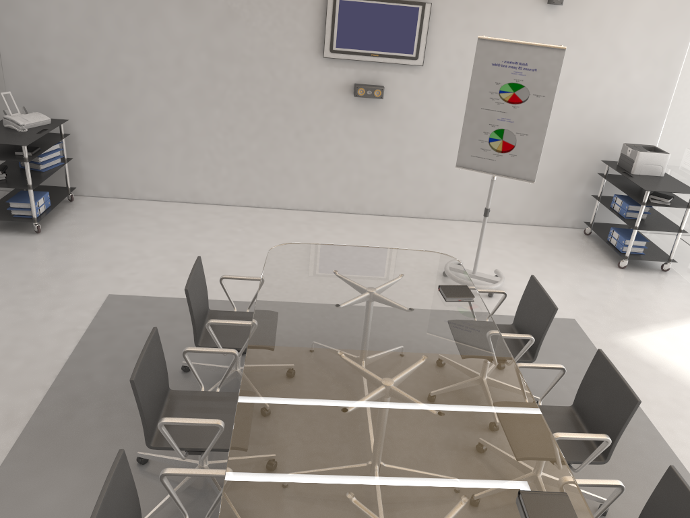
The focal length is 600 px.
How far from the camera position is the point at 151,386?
2.78 metres

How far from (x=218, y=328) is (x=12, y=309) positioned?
72.6 inches

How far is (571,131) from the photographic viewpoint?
6.46 m

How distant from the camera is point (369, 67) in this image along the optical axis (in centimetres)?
607

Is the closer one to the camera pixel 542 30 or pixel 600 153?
pixel 542 30

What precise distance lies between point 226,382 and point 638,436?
259 cm

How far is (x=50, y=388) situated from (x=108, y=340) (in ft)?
1.86

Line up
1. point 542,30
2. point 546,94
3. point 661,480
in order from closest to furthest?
point 661,480 → point 546,94 → point 542,30

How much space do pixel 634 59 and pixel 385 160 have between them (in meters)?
2.74

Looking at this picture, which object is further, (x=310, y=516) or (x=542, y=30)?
(x=542, y=30)

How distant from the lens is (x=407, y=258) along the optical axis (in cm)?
408

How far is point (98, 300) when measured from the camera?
4.62m

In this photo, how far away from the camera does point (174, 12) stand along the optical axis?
5766 millimetres

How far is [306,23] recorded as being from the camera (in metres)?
5.86

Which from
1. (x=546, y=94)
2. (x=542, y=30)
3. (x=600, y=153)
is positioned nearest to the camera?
(x=546, y=94)

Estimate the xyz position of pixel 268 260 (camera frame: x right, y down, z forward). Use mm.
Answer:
(-494, 11, 3863)

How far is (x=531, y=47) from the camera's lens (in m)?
4.51

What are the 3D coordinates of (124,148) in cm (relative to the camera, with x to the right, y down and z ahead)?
(-233, -117, 632)

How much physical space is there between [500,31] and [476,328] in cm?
385

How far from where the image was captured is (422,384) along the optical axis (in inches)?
111

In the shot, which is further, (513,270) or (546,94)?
(513,270)

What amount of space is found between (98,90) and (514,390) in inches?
203

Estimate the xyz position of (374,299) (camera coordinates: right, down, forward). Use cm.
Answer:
(18, 24, 352)
